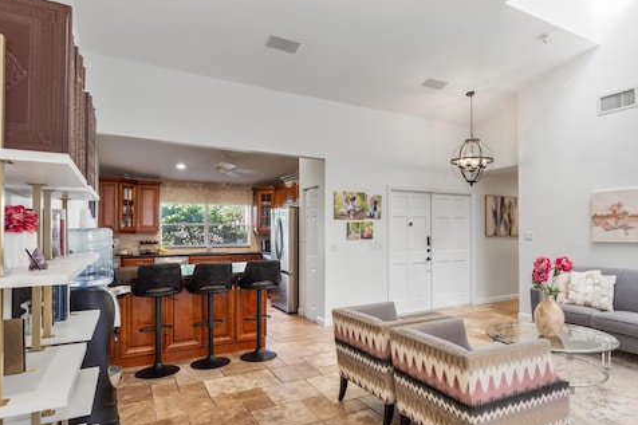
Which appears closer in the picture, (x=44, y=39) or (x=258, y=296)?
(x=44, y=39)

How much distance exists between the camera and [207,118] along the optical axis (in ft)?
16.0

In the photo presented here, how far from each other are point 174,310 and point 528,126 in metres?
5.30

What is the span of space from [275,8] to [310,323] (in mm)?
4024

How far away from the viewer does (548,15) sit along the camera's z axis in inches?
176

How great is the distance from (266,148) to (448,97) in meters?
2.83

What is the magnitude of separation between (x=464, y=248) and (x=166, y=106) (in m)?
5.08

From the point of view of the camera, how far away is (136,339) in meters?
4.20

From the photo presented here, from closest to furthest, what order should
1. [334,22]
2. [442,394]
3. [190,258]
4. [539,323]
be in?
[442,394]
[539,323]
[334,22]
[190,258]

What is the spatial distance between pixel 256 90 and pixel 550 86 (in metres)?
4.04

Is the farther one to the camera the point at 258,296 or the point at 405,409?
the point at 258,296

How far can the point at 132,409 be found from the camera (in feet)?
10.6

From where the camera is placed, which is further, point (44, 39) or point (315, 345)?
point (315, 345)

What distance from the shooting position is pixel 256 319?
4463mm

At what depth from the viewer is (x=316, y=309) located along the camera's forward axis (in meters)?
5.83

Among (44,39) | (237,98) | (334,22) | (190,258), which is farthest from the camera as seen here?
(190,258)

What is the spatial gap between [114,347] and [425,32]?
4.57m

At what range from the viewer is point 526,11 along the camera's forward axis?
4278 mm

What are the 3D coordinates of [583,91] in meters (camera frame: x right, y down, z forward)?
(3.49, -1.59, 5.02)

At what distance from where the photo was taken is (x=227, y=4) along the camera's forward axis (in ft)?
12.5

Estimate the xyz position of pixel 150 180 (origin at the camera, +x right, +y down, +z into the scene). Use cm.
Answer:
(-325, -62, 830)

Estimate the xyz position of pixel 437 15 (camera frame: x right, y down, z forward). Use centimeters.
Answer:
(123, -202, 409)

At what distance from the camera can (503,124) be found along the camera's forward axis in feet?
20.9
